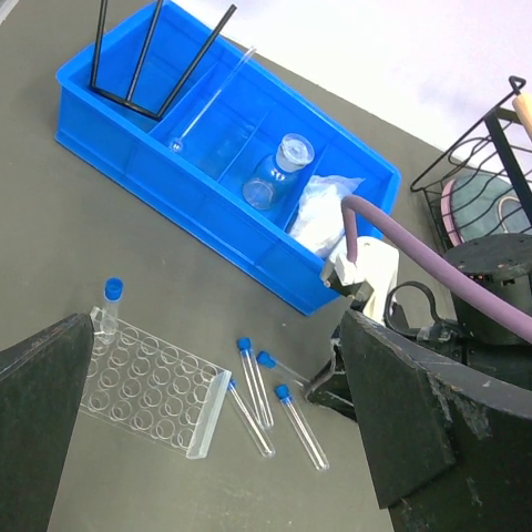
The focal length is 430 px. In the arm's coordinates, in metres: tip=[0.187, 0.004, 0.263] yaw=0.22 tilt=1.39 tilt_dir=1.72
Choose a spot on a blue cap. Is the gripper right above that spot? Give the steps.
Blue cap: pixel (113, 285)
Where the gripper would land: (100, 426)
Gap right in the image ≈ -0.016 m (as if seen from straight overhead; perspective puts the point's pixel right of the landing spot)
Gap up in the image ≈ 0.085 m
Image right, in the arm's axes = (cos(yaw), sin(yaw)) = (cos(0.22), sin(0.22)) = (0.976, 0.218)
Image up, in the arm's axes = (-sin(yaw), cos(yaw)) = (-0.218, 0.976)
Move = gap right * image right + gap up * image up = -0.016 * (0.976, 0.218) + 0.085 * (-0.218, 0.976) = (-0.034, 0.079) m
Goal = tip + move = (0.187, 0.004) + (-0.034, 0.079) = (0.153, 0.083) m
Length of the move = sqrt((-0.034)^2 + 0.079^2) = 0.086 m
Lined up (within 0.02 m)? 0.086 >= 0.02, so no
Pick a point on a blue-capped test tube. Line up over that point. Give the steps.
Blue-capped test tube: pixel (254, 379)
Where the gripper would land: (100, 426)
Gap right in the image ≈ 0.141 m
Gap up in the image ≈ 0.054 m
Image right, in the arm's axes = (cos(yaw), sin(yaw)) = (cos(0.22), sin(0.22)) = (0.976, 0.218)
Image up, in the arm's axes = (-sin(yaw), cos(yaw)) = (-0.218, 0.976)
Move = gap right * image right + gap up * image up = 0.141 * (0.976, 0.218) + 0.054 * (-0.218, 0.976) = (0.126, 0.083) m
Goal = tip + move = (0.187, 0.004) + (0.126, 0.083) = (0.313, 0.087) m
Length of the move = sqrt(0.126^2 + 0.083^2) = 0.151 m
Lined up before the move (within 0.02 m)? 0.151 >= 0.02, so no
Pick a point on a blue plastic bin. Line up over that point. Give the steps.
Blue plastic bin: pixel (192, 187)
Where the gripper would land: (100, 426)
Gap right in the image ≈ 0.048 m
Gap up in the image ≈ 0.212 m
Image right, in the arm's axes = (cos(yaw), sin(yaw)) = (cos(0.22), sin(0.22)) = (0.976, 0.218)
Image up, in the arm's axes = (-sin(yaw), cos(yaw)) = (-0.218, 0.976)
Move = gap right * image right + gap up * image up = 0.048 * (0.976, 0.218) + 0.212 * (-0.218, 0.976) = (0.001, 0.217) m
Goal = tip + move = (0.187, 0.004) + (0.001, 0.217) = (0.188, 0.221) m
Length of the move = sqrt(0.001^2 + 0.217^2) = 0.217 m
Lined up before the move (within 0.02 m)? 0.217 >= 0.02, so no
